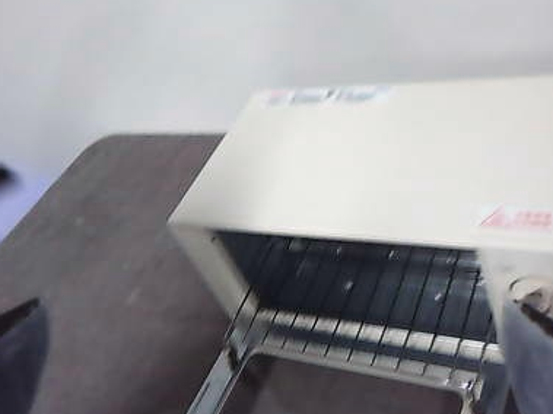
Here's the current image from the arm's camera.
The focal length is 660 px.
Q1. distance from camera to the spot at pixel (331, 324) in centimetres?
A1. The depth is 66.0 cm.

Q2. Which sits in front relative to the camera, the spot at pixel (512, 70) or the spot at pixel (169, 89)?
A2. I'd say the spot at pixel (512, 70).

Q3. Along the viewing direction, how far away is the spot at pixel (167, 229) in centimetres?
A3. 94.5 cm from the camera.

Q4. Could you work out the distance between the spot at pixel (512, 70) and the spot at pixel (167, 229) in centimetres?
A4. ~50.9 cm

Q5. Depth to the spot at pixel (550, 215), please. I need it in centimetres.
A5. 46.3 cm.

